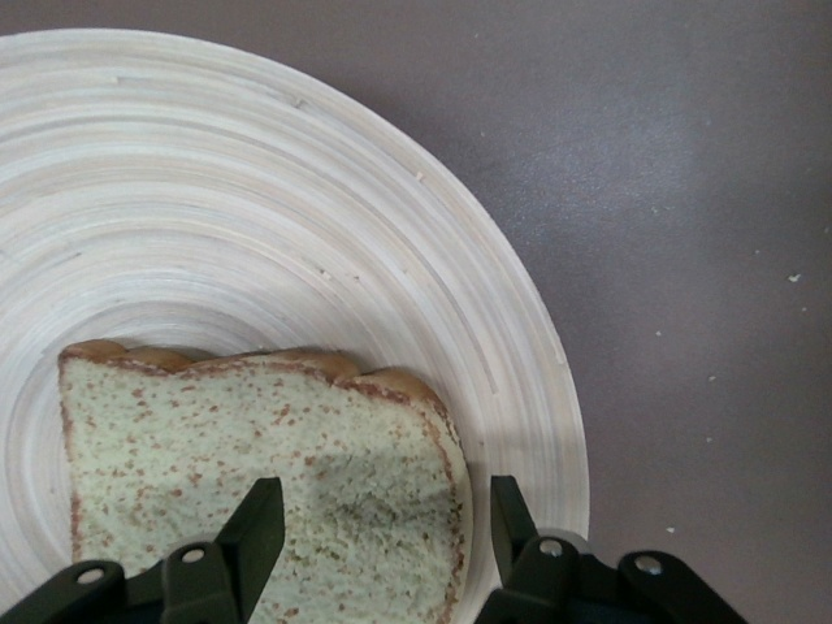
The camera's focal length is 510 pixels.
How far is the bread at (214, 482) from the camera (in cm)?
18.2
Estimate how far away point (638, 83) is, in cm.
18.5
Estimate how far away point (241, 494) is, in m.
0.174
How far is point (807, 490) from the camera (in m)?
0.196
